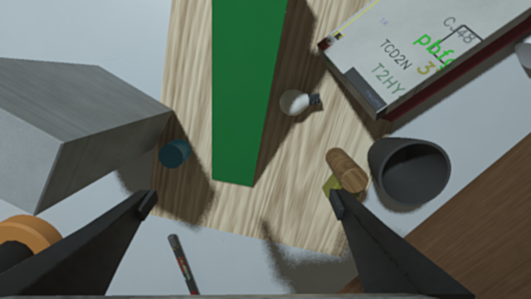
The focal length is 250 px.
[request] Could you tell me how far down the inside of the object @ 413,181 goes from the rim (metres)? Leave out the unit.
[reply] 0.053
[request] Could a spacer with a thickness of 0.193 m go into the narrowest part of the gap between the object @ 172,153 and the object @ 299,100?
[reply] no
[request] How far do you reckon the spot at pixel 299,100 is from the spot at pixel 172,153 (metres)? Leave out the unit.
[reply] 0.139
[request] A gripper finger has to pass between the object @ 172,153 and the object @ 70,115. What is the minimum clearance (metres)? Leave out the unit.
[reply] 0.013
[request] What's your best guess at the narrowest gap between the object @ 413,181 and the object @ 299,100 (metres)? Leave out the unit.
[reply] 0.072
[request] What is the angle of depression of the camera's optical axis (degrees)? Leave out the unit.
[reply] 74
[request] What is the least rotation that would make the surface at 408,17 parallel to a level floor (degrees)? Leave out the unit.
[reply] 32
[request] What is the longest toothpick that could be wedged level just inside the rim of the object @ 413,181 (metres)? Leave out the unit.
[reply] 0.057
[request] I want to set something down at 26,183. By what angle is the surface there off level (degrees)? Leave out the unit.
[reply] 0
